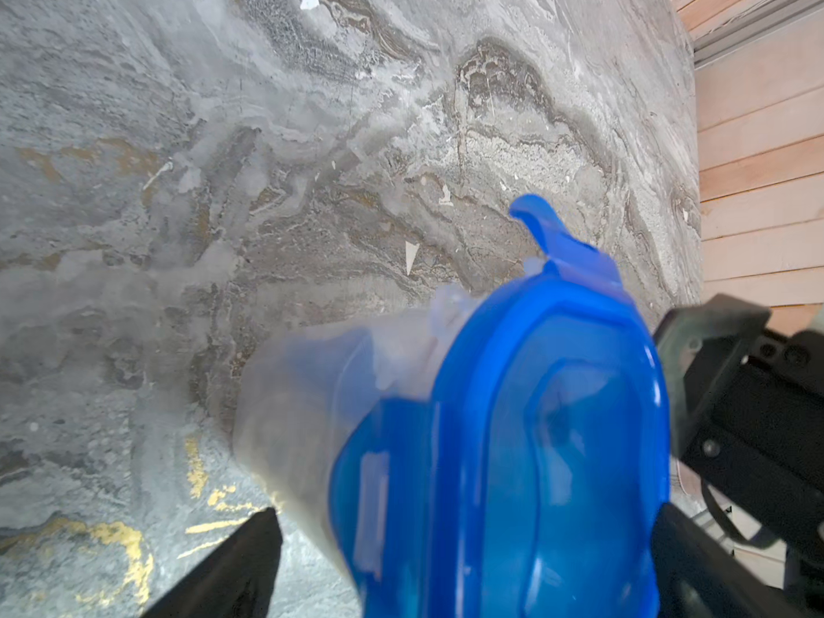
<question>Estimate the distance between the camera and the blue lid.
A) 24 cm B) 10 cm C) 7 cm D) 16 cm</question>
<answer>C) 7 cm</answer>
